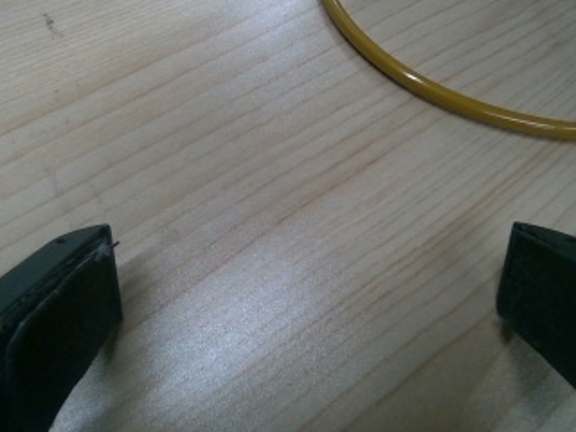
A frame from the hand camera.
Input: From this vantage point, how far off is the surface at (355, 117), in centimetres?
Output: ~13.3 centimetres
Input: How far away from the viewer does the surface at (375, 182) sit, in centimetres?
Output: ~12.3 centimetres
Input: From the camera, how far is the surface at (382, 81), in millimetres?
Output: ~139 millimetres
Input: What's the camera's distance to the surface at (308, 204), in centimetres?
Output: ~11.9 centimetres
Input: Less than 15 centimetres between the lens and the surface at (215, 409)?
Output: yes
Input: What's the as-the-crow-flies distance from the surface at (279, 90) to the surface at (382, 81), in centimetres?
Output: ~3.6 centimetres
